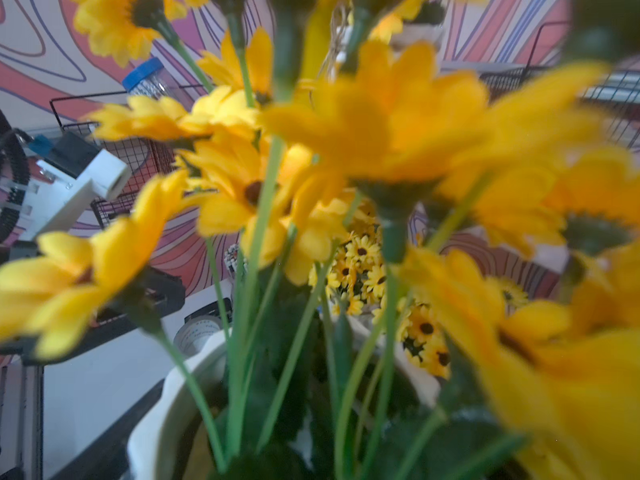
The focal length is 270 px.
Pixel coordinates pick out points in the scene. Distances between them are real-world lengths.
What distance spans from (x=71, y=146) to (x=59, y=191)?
33 mm

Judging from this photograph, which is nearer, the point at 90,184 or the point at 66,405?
the point at 90,184

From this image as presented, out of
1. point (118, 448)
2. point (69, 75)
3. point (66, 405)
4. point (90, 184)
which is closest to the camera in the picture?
point (118, 448)

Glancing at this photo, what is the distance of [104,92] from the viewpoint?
408mm

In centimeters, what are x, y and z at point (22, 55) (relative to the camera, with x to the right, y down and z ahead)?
(-40.7, -23.7, 34.1)

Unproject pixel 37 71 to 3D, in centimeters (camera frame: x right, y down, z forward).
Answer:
(-40.2, -22.4, 35.5)

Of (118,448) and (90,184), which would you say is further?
(90,184)

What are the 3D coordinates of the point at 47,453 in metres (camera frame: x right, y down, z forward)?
(-0.410, 0.300, 0.379)

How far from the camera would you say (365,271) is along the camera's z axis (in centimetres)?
29.6

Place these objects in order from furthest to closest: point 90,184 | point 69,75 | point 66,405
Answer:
1. point 66,405
2. point 69,75
3. point 90,184

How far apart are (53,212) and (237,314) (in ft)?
0.679

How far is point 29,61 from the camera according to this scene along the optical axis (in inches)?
13.69

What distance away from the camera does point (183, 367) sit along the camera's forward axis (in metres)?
0.071

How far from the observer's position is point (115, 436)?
2.44 inches

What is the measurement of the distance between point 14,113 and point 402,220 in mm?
567

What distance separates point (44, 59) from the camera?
0.356 m

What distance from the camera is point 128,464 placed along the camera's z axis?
0.194 ft

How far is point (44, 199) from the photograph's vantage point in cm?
18.4

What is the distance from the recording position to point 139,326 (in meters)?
0.065

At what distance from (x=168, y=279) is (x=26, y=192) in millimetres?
118

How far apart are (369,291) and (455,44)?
1.547 ft

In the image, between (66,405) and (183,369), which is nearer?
(183,369)
